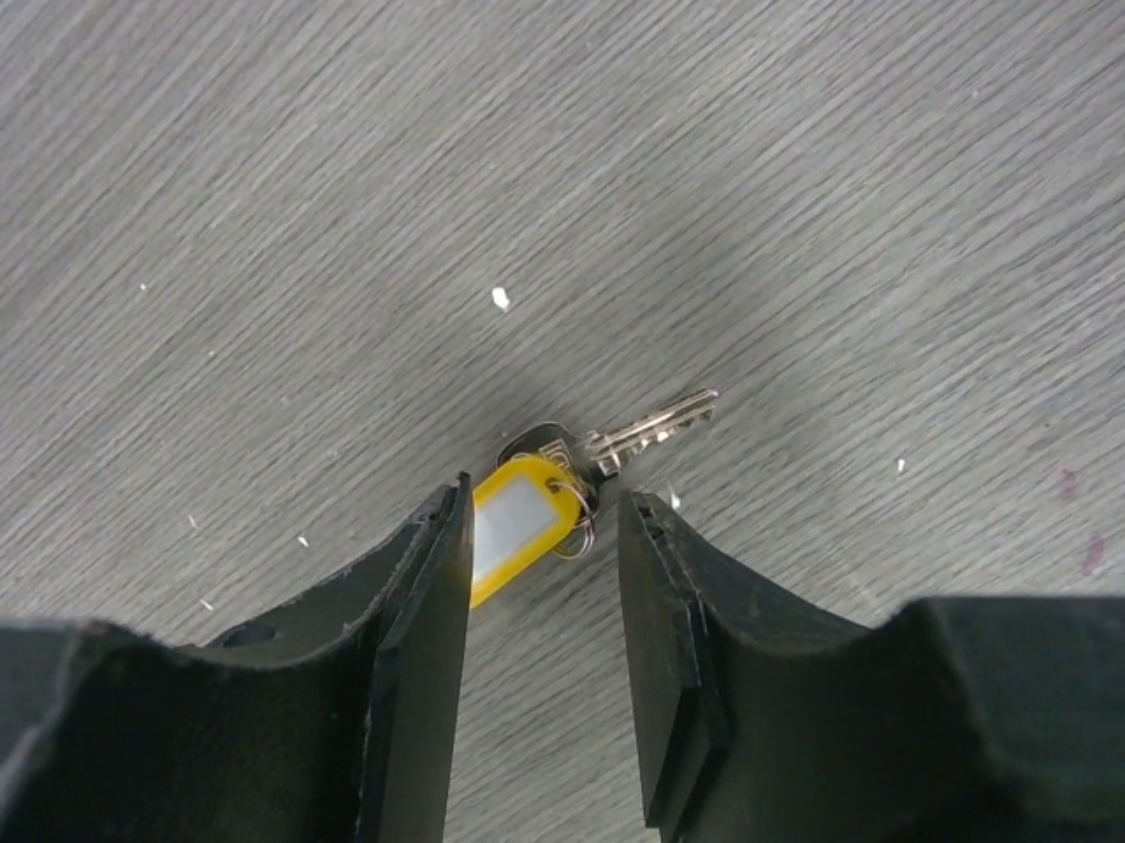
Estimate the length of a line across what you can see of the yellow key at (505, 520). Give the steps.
Actual size ≈ 2.1 cm
Endpoints: (478, 484), (535, 560)
Size in the image = sqrt((535 - 478)^2 + (560 - 484)^2) = 95 px
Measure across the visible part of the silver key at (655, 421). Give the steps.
Actual size ≈ 3.1 cm
Endpoints: (592, 461), (708, 389)
Size in the image = sqrt((708 - 592)^2 + (461 - 389)^2) = 137 px
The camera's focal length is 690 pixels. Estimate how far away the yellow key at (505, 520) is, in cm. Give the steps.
Depth = focal length * actual size / size in the image = 690 * 2.1 / 95 = 15.3 cm
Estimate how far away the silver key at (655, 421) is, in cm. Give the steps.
Depth = focal length * actual size / size in the image = 690 * 3.1 / 137 = 15.6 cm
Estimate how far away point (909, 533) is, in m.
0.149
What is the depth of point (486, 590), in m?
0.159
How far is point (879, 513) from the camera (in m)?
0.150
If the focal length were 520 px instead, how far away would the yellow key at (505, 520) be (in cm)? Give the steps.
Depth = focal length * actual size / size in the image = 520 * 2.1 / 95 = 11.5 cm
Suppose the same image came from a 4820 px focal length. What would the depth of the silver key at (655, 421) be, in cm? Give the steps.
Depth = focal length * actual size / size in the image = 4820 * 3.1 / 137 = 109.1 cm
